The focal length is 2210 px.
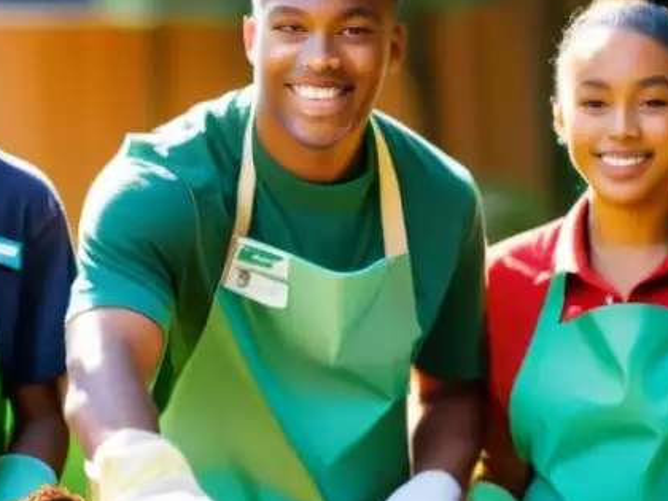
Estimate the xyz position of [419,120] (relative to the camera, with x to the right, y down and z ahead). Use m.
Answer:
(0.61, -0.93, 15.82)

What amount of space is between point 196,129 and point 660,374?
705mm

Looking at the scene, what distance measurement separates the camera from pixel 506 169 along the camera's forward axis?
17.0m

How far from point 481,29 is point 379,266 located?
46.7ft

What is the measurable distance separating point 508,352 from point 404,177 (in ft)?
0.94

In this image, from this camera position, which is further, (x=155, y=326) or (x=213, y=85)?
(x=213, y=85)

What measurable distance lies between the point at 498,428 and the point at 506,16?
1401 cm

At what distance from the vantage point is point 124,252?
2839 millimetres

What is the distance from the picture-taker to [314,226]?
3.01 m

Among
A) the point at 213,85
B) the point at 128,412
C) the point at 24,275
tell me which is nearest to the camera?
the point at 128,412

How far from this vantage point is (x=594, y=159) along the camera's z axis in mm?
2994

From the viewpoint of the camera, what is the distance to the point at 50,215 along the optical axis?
3297 millimetres

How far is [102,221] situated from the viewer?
2853mm

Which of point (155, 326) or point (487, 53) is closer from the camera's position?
point (155, 326)

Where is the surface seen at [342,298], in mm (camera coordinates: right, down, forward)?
(12, 64, 2950)

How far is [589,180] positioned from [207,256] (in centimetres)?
53

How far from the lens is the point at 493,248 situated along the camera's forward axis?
10.7 ft

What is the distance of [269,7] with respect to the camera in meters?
2.97

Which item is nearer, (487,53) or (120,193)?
(120,193)

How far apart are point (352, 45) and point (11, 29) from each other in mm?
11692

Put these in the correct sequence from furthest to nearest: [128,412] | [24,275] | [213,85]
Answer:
[213,85], [24,275], [128,412]

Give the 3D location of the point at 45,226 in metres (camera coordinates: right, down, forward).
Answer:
(-0.42, -0.03, 3.28)

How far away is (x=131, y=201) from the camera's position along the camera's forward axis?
2850 mm
